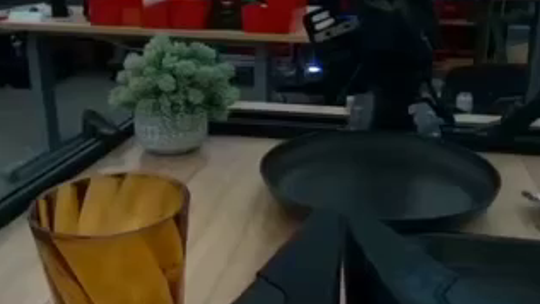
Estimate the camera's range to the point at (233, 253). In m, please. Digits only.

0.493

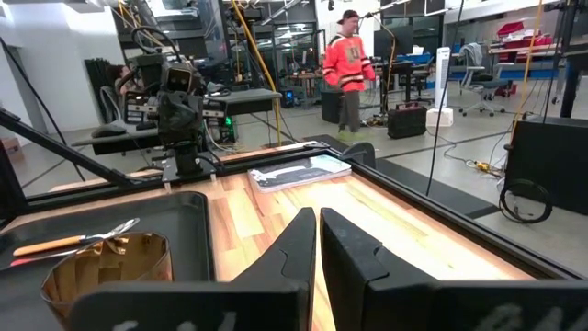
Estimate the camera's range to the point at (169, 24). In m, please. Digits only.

4.465

